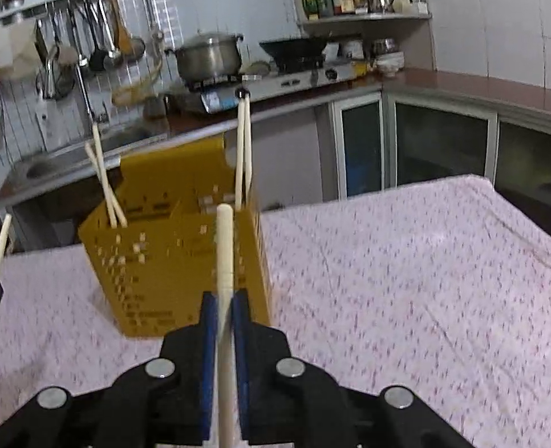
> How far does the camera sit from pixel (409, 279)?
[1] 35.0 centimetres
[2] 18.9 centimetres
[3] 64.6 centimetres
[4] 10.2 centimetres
1
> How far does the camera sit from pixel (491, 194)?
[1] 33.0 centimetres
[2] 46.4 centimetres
2
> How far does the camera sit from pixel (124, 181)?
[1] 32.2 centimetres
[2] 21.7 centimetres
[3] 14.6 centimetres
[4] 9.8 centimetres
1
